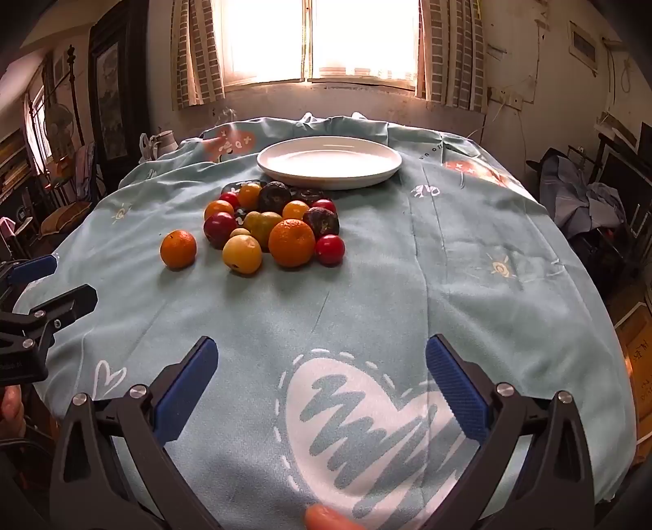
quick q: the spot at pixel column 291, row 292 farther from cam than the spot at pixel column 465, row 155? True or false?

false

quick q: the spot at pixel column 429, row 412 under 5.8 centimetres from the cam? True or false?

false

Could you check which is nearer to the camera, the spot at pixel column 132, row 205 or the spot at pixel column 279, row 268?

the spot at pixel column 279, row 268

